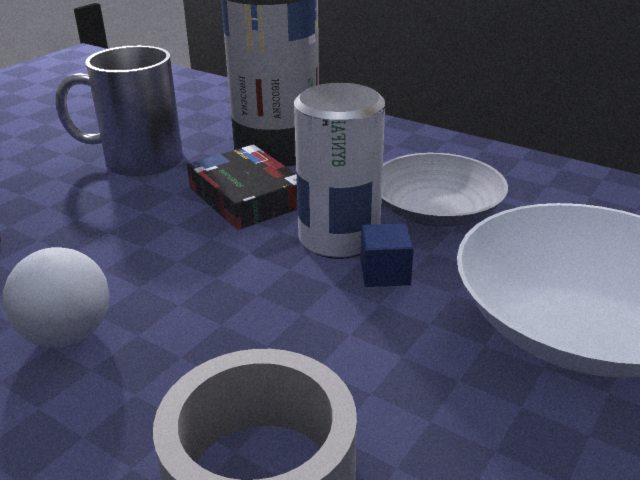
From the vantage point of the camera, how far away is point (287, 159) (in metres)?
0.677

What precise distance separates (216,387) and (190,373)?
0.053ft

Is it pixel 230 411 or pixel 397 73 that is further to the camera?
pixel 397 73

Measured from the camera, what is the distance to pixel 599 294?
0.495 meters

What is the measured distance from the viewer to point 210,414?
1.240ft

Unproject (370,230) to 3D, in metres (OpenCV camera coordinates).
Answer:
(0.037, -0.007, 0.514)

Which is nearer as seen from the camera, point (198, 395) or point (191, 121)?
point (198, 395)

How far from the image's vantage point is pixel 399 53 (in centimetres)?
100.4

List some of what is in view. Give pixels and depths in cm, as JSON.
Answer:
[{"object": "mug", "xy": [129, 109], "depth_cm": 63.2}, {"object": "bowl", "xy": [441, 188], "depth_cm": 63.0}]

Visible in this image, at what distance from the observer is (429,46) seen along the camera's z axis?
0.972 m

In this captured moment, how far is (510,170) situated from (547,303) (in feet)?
0.703

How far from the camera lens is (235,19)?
2.012 feet

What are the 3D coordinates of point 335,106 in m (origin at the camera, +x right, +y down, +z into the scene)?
(0.011, -0.093, 0.487)

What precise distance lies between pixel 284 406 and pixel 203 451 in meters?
0.050

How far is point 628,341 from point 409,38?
64.1 centimetres

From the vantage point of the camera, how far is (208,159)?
25.07 inches

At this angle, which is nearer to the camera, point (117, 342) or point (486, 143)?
point (117, 342)

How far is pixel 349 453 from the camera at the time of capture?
12.91 inches
